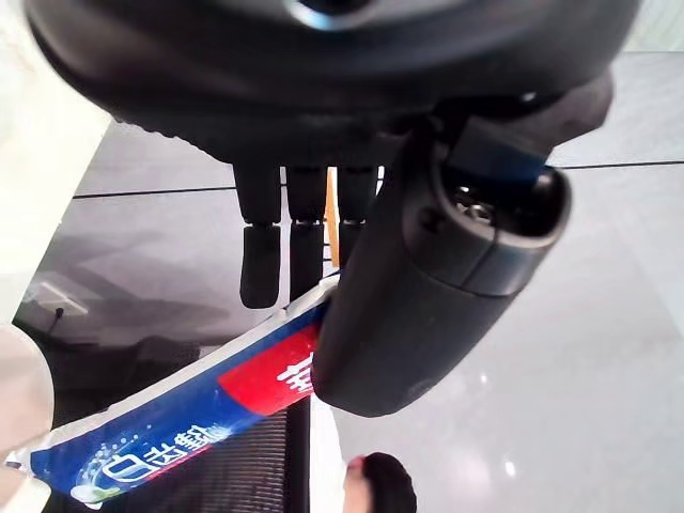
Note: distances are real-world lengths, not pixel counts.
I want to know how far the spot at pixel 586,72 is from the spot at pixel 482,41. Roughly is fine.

16 mm

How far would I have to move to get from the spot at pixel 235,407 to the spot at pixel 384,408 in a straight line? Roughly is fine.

78 mm

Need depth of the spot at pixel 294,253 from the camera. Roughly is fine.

157 mm

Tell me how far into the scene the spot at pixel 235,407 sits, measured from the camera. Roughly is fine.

137 mm

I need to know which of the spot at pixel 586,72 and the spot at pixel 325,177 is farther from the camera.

the spot at pixel 325,177

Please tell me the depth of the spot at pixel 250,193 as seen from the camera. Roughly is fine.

138 mm

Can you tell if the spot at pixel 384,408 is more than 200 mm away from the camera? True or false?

false

